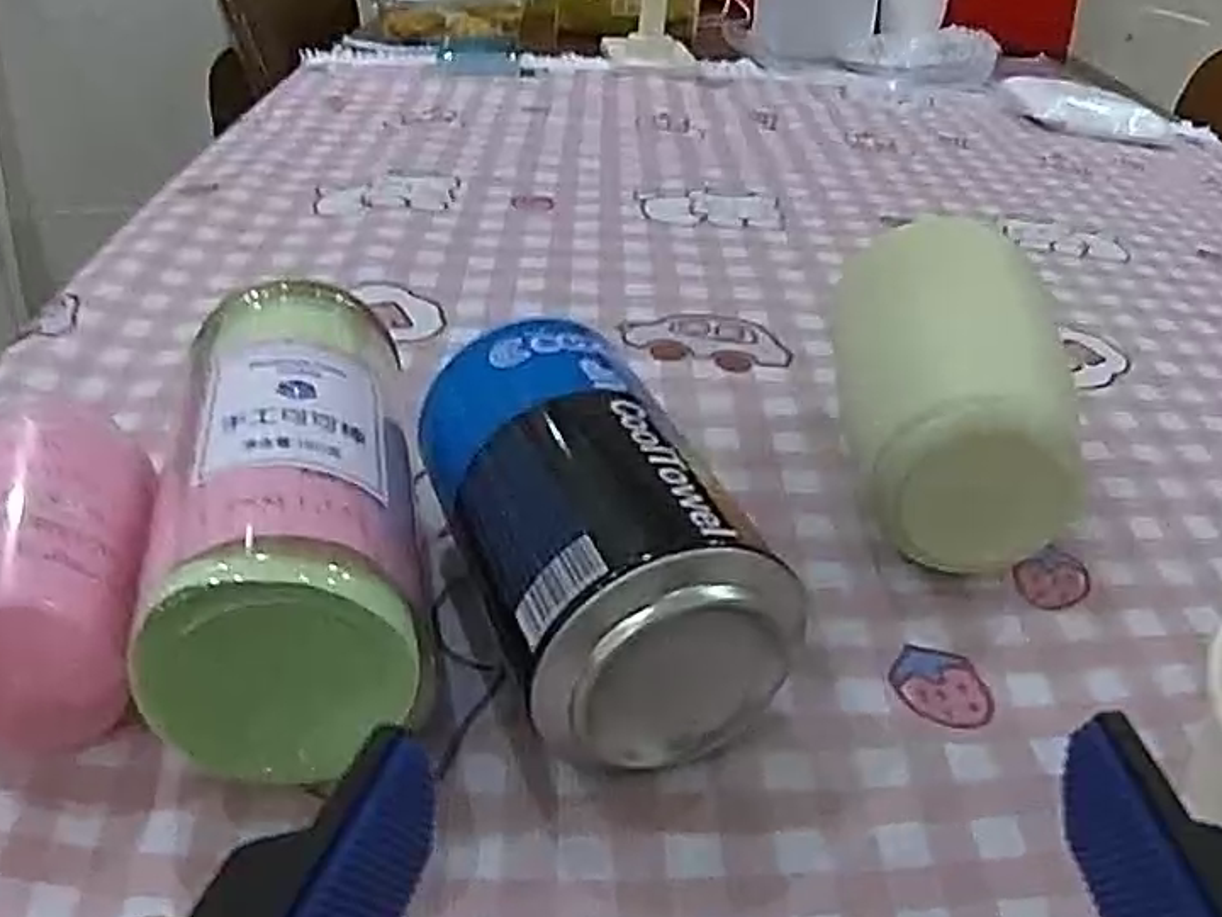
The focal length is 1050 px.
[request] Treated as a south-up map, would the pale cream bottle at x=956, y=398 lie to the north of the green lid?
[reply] no
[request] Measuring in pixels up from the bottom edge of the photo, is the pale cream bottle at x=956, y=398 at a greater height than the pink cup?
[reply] yes
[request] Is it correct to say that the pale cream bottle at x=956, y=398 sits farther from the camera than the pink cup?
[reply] yes
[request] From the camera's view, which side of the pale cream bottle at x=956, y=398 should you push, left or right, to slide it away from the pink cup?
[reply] left
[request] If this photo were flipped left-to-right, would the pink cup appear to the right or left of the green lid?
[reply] right
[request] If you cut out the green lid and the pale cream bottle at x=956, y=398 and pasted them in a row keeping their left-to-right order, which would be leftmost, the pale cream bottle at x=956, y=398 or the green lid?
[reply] the green lid
